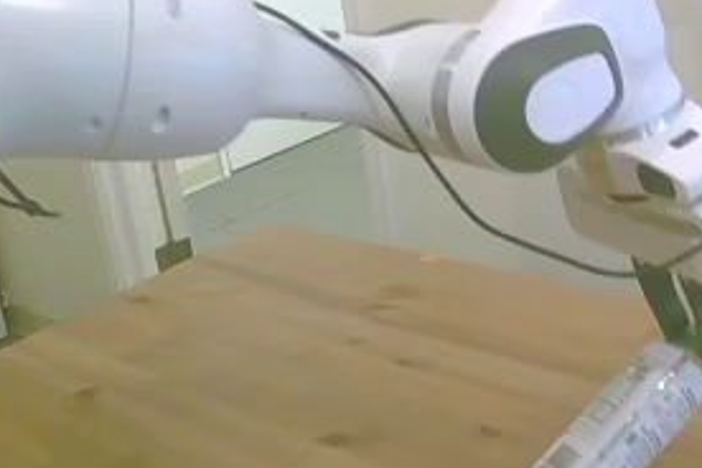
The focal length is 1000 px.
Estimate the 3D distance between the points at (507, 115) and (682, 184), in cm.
12.9
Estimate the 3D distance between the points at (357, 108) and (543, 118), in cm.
13.9
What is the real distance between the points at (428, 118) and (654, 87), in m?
0.154
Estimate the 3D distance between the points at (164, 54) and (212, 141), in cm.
5.8
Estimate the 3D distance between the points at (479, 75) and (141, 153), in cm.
21.4
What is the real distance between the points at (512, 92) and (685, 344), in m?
0.302
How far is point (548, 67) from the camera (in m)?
0.608
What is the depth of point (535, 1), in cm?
64.1
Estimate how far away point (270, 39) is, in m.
0.533
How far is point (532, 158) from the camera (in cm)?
61.6
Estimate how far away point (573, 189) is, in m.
0.792
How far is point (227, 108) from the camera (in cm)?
50.6
